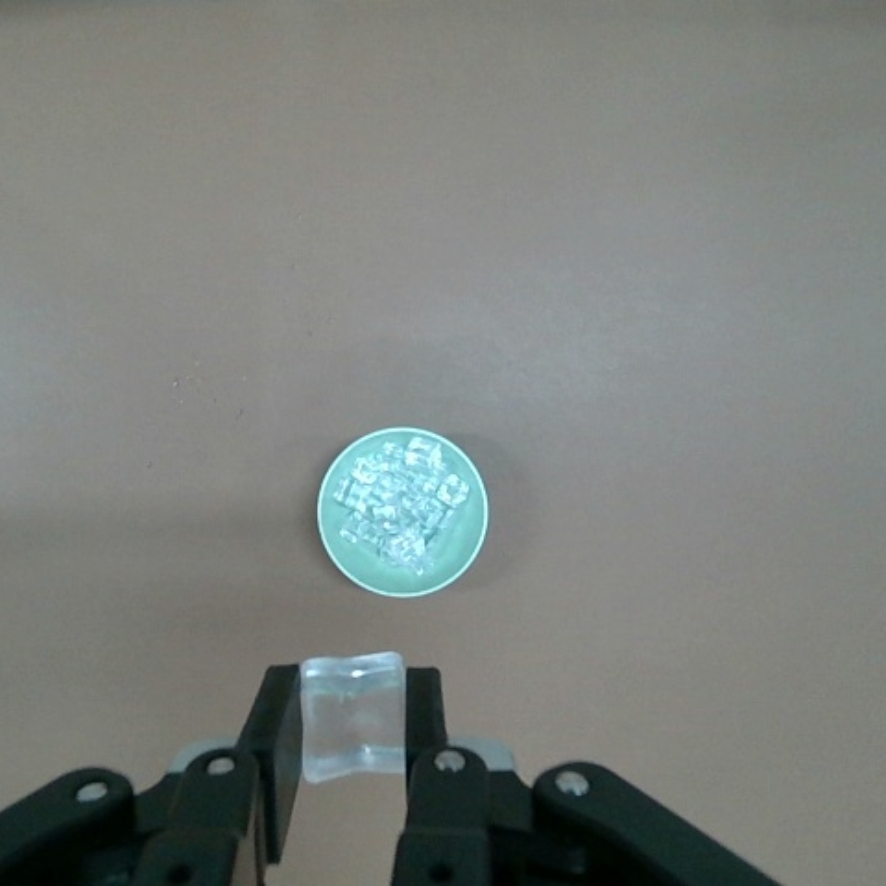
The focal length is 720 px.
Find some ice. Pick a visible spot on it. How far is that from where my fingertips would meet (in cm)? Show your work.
Where the fingertips would meet: pixel (352, 706), depth ≈ 16.4 cm
Ice: pixel (351, 696), depth ≈ 14.9 cm
Forward = object depth − fingertip depth = 14.9 − 16.4 = -1.5 cm
Right of the fingertips ≈ 0.1 cm
Down from the fingertips ≈ -0.7 cm
Distance = √(forward² + right² + down²) = √((-1.5)² + 0.1² + (-0.7)²) = 1.7 cm
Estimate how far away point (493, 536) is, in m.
0.615
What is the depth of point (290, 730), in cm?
14.2
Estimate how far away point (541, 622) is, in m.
0.617
